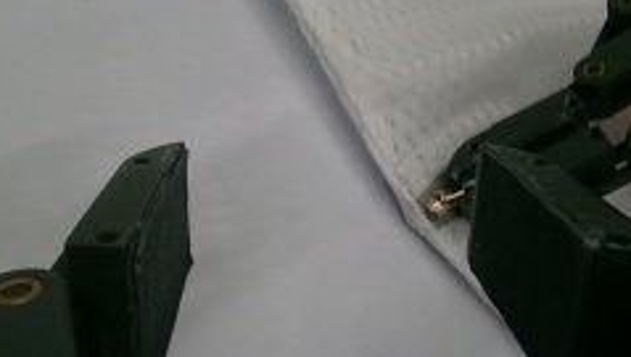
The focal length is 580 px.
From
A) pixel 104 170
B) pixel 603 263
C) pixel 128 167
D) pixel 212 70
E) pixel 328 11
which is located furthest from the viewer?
pixel 328 11

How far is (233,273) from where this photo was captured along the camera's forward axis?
0.142 m

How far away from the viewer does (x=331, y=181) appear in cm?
16.4

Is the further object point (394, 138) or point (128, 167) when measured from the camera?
point (394, 138)

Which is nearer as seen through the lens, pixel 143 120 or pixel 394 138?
pixel 143 120

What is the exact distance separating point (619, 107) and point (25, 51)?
0.533 feet

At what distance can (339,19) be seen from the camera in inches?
7.32

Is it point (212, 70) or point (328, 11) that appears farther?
point (328, 11)

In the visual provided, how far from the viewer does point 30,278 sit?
0.224 ft

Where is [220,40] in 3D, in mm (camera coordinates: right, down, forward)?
(-28, -41, 168)

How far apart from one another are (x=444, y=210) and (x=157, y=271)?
4.18 inches

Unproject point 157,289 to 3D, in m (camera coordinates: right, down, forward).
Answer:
(-0.023, 0.016, 0.083)

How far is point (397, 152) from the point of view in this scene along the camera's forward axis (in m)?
0.177

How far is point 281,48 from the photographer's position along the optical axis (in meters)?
0.176

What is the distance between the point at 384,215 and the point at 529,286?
82 mm

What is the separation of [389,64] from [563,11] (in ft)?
0.291

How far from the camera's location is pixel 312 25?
17.8cm

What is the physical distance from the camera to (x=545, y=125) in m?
0.165

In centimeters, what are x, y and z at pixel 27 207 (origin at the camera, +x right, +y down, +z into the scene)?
(-6.7, 0.7, 12.9)

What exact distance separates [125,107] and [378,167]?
74 millimetres

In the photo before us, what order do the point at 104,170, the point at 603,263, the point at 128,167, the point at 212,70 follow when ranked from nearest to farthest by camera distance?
1. the point at 603,263
2. the point at 128,167
3. the point at 104,170
4. the point at 212,70

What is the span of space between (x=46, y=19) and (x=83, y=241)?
0.104 metres

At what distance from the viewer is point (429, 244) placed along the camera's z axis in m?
0.169
